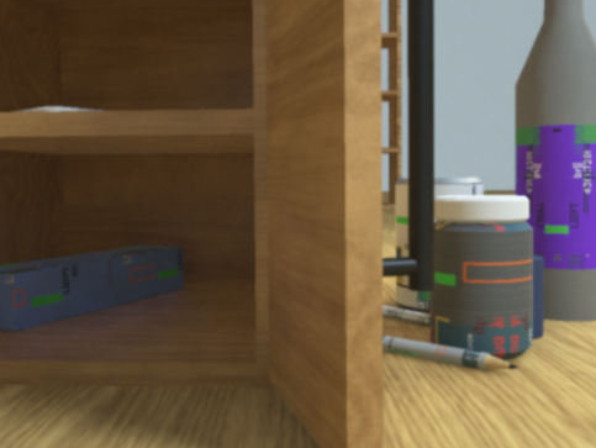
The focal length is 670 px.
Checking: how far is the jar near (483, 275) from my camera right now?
39.2 cm
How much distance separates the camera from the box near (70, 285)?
48.5 cm
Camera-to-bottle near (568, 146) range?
49.5 cm
